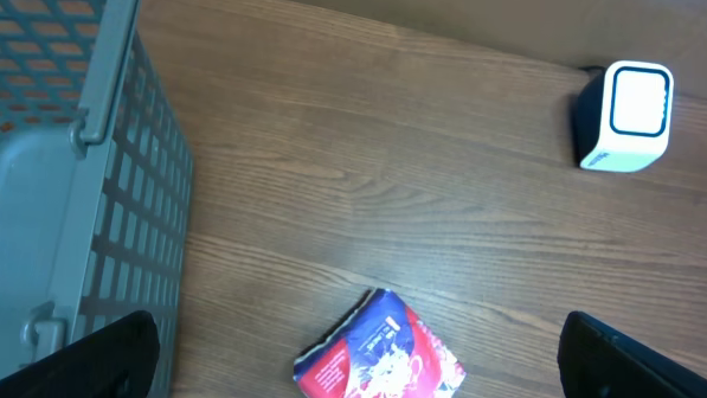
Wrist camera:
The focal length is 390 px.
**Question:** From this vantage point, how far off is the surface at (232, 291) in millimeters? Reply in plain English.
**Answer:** 451 millimeters from the camera.

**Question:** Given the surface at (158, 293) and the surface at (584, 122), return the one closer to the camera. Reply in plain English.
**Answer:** The surface at (158, 293) is closer to the camera.

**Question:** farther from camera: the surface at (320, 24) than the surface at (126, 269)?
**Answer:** Yes.

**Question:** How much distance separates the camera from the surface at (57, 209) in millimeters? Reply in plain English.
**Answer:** 456 millimeters or so.

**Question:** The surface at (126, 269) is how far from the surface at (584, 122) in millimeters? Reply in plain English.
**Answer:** It comes to 559 millimeters.

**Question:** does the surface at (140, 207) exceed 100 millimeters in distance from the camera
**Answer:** Yes.

